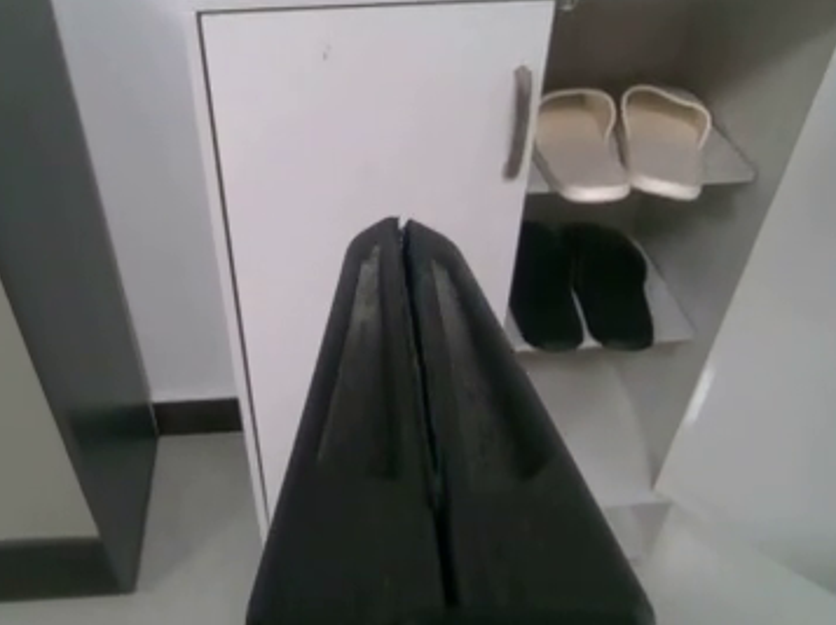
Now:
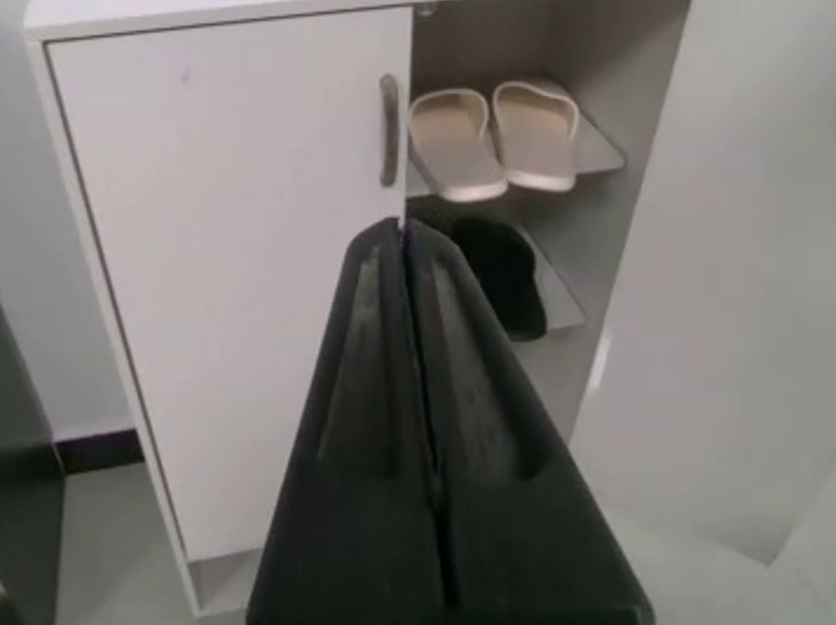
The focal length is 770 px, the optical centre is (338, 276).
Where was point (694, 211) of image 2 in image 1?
[827, 232]
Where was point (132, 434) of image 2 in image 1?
[231, 402]
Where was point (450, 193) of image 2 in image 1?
[570, 192]
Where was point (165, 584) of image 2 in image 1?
[242, 549]
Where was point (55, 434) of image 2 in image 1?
[153, 395]
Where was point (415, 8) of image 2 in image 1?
[558, 2]
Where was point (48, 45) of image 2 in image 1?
[201, 16]
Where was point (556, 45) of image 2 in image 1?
[691, 52]
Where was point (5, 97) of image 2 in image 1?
[145, 68]
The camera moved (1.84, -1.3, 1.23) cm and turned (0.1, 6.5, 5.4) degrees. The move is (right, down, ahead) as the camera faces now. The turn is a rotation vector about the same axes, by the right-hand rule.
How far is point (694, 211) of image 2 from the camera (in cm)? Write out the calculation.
Match in image 1: (827, 232)
Lens distortion: small
With the camera's turn undone = (827, 232) rotated by (-0.1, -6.5, -5.4) degrees = (707, 197)
Shift in y = 197 - 211 = -14 px
Pixels from centre = 197 - 276 = -79 px
Depth = (focal length * move down - pixels from centre * move ahead) / shift = (770 * (-1.3) - (-79) * 1.23) / (-14) = (-1001 - (-97.17)) / (-14) = -903.83 / (-14) = 64.6 cm
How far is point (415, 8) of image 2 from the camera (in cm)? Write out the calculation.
Match in image 1: (558, 2)
Lens distortion: small
With the camera's turn undone = (558, 2) rotated by (-0.1, -6.5, -5.4) degrees = (440, -5)
Shift in x = 440 - 415 = 25 px
Pixels from centre = 440 - 338 = 102 px
Depth = (focal length * move right - pixels from centre * move ahead) / shift = (770 * 1.84 - 102 * 1.23) / 25 = (1416.8 - 125.46) / 25 = 1291.34 / 25 = 51.7 cm
